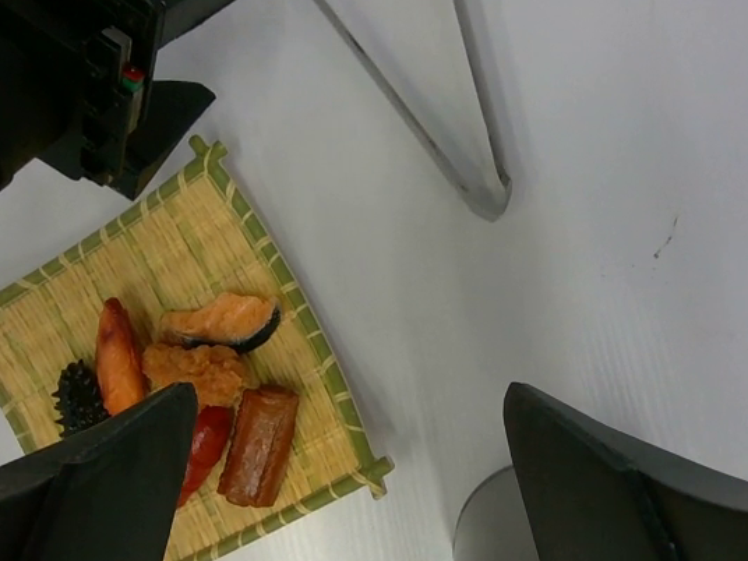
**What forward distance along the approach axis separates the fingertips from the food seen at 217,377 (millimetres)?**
86 millimetres

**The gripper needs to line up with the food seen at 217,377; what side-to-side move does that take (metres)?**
left by 0.071 metres

